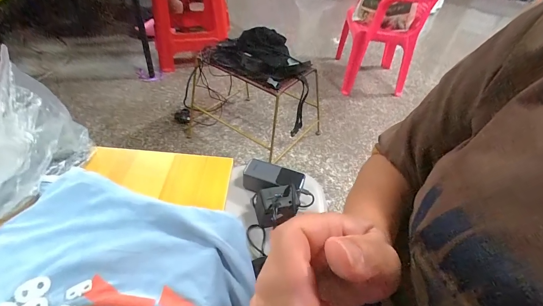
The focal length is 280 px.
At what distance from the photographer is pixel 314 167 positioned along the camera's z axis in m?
1.102

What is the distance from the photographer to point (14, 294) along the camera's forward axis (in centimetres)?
22.0

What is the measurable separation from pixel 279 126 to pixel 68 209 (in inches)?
40.82

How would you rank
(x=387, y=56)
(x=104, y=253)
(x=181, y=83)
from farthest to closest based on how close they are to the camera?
(x=387, y=56) → (x=181, y=83) → (x=104, y=253)

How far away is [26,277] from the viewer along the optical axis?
23.2cm

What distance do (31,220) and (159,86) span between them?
4.329 feet

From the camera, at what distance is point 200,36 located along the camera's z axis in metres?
1.696

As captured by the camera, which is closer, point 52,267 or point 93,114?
point 52,267

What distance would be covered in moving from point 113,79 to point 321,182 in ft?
4.104

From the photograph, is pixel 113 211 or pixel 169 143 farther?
pixel 169 143

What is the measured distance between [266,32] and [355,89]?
875mm

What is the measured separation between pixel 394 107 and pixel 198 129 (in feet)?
3.597

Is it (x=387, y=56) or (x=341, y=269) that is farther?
(x=387, y=56)

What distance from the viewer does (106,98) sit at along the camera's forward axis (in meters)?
1.320

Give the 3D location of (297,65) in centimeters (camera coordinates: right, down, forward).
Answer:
(8.3, -28.5, 90.0)

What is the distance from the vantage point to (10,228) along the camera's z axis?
0.844 feet

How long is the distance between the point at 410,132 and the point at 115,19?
2.154m

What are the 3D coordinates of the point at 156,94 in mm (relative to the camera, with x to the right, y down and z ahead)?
(-580, -292, 1392)

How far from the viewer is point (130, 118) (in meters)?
1.255

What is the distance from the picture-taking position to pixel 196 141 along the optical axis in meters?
1.154

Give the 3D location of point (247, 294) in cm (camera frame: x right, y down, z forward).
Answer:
(-2.3, 13.5, 26.5)

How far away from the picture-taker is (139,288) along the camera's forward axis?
0.235m

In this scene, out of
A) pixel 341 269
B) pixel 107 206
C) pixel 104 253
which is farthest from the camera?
pixel 107 206
